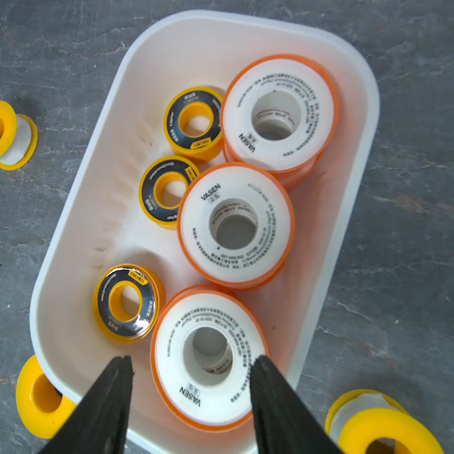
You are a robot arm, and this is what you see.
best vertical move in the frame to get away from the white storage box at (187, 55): down
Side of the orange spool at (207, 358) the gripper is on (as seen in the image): left
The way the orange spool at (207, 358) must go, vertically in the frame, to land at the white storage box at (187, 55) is up.
